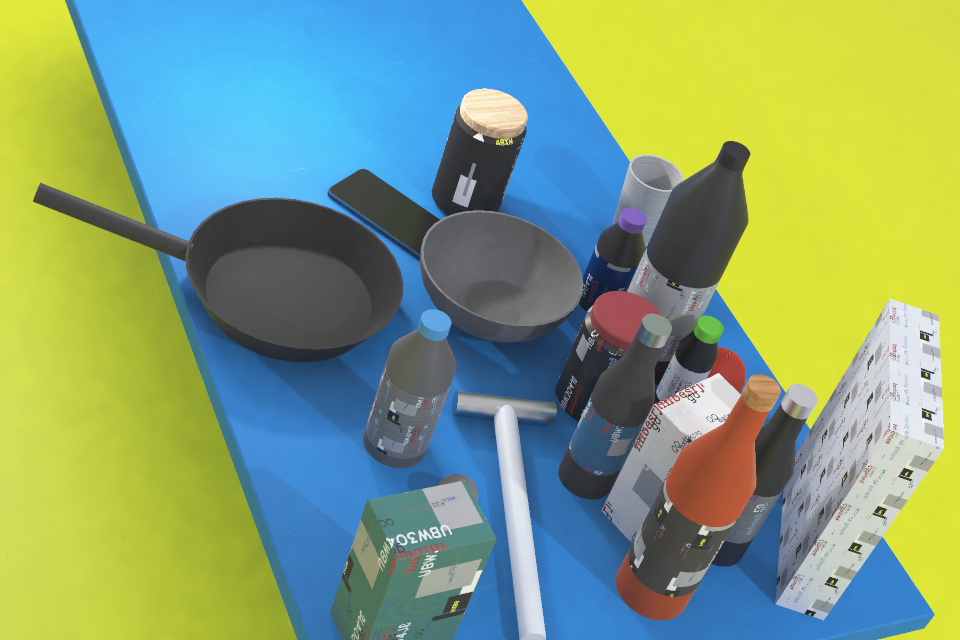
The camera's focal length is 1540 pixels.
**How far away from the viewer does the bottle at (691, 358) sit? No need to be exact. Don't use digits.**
one hundred sixty-seven centimetres

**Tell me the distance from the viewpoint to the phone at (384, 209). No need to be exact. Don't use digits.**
one hundred eighty-five centimetres

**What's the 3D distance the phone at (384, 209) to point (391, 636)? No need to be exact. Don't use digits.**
sixty-four centimetres

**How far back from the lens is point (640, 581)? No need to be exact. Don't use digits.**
one hundred fifty centimetres

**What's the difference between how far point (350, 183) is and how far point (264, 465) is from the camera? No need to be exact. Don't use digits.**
thirty-four centimetres

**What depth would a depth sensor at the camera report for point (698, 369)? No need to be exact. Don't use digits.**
one hundred sixty-eight centimetres

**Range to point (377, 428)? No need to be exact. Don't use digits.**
one hundred fifty-five centimetres

